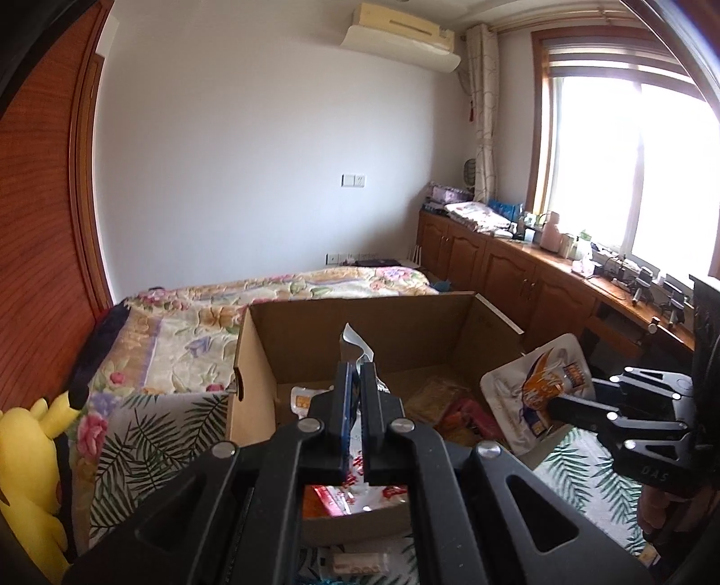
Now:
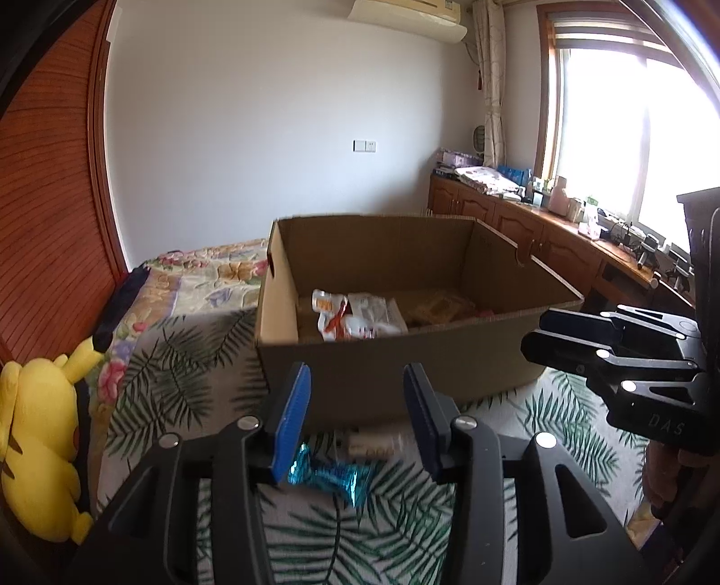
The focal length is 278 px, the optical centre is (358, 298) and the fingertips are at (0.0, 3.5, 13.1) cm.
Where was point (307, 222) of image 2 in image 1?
[283, 307]
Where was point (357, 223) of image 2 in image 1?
[338, 307]
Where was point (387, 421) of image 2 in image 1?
[374, 538]
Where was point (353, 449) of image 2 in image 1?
[337, 568]
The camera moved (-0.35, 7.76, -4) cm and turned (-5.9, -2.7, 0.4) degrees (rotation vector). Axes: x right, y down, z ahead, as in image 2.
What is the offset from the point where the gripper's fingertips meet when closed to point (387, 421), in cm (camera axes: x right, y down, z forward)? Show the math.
Match in image 1: (374, 538)
Lens distortion: too large to triangulate
Depth by eye ≈ 23.5 cm
Right of the camera ≈ 2.7 cm
Down from the camera ≈ 11.2 cm
From the fingertips = (right, down, depth) - fingertips = (2.7, 11.2, 23.5) - (0.0, 3.5, 13.1) = (2.7, 7.7, 10.4) cm
Is that point where the fingertips would close? no
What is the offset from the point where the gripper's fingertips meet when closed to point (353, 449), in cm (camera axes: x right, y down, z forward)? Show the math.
Match in image 1: (337, 568)
Lens distortion: too large to triangulate
Depth by eye ≈ 20.3 cm
Right of the camera ≈ -0.4 cm
Down from the camera ≈ 12.3 cm
From the fingertips = (right, down, depth) - fingertips = (-0.4, 12.3, 20.3) - (0.0, 3.5, 13.1) = (-0.4, 8.8, 7.2) cm
Is that point where the fingertips would close? no
